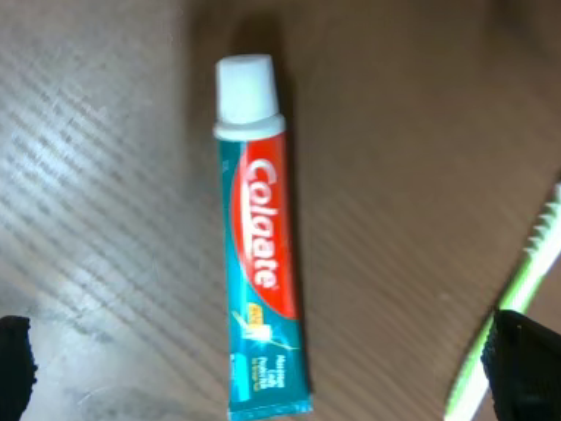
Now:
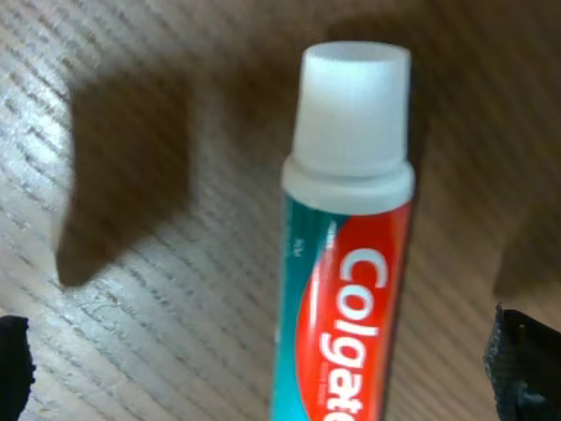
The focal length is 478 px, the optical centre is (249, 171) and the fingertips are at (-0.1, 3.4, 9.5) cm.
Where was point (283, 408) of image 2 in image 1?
[231, 276]
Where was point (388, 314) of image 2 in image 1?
[283, 196]
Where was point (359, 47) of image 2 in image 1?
[248, 60]
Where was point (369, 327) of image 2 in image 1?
[272, 209]
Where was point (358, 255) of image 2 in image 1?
[258, 164]
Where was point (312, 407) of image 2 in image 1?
[248, 268]
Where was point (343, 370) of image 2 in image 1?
[261, 239]
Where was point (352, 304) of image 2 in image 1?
[259, 194]
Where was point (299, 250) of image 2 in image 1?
[227, 166]
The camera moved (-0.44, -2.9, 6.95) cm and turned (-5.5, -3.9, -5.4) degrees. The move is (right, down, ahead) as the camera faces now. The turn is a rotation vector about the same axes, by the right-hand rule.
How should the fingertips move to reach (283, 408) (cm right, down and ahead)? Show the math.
Same point in image 1: (231, 276)
Lens distortion: small
Without the rotation = (231, 276) rotated by (5.5, 3.9, 5.4) degrees = (256, 228)
Parallax in y = 228 - 408 = -180 px
Pixels from centre = 228 - 171 = 57 px
Depth = (focal length * move down - pixels from centre * move ahead) / parallax = (478 * (-2.9) - 57 * 6.95) / (-180) = (-1386.2 - 396.15) / (-180) = -1782.35 / (-180) = 9.9 cm
Right of the camera = (x - centre x) * depth / focal length = (283 - 249) * 9.9 / 478 = 0.7 cm
Down from the camera = (y - centre y) * depth / focal length = (408 - 171) * 9.9 / 478 = 4.9 cm
From the fingertips = (right, down, depth) - fingertips = (0.7, 4.9, 9.9) - (-0.1, 3.4, 9.5) = (0.8, 1.5, 0.4) cm
Would closing now pinch that exact spot? maybe
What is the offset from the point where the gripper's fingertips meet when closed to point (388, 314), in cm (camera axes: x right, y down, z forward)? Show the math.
Same point in image 1: (283, 196)
Lens distortion: small
Without the rotation = (283, 196) rotated by (5.5, 3.9, 5.4) degrees = (315, 155)
Parallax in y = 155 - 314 = -159 px
Pixels from centre = 155 - 171 = -16 px
Depth = (focal length * move down - pixels from centre * move ahead) / parallax = (478 * (-2.9) - (-16) * 6.95) / (-159) = (-1386.2 - (-111.2)) / (-159) = -1275 / (-159) = 8.0 cm
Right of the camera = (x - centre x) * depth / focal length = (388 - 249) * 8.0 / 478 = 2.3 cm
Down from the camera = (y - centre y) * depth / focal length = (314 - 171) * 8.0 / 478 = 2.4 cm
From the fingertips = (right, down, depth) - fingertips = (2.3, 2.4, 8.0) - (-0.1, 3.4, 9.5) = (2.4, -1.0, -1.5) cm
Would closing now pinch that exact spot? maybe
